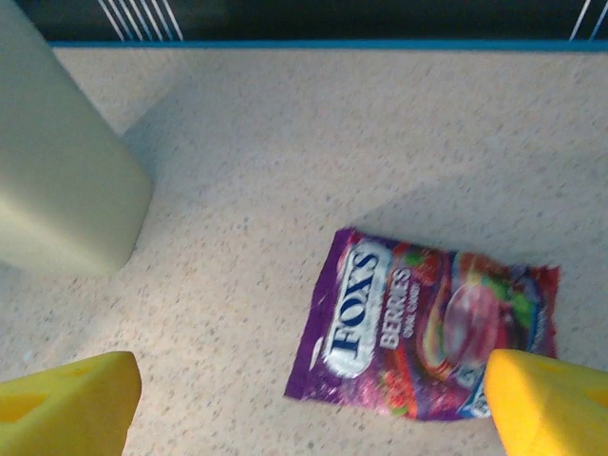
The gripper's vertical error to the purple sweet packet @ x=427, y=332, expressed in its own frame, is 8.3cm down.
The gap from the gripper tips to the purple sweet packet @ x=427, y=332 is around 15.5cm.
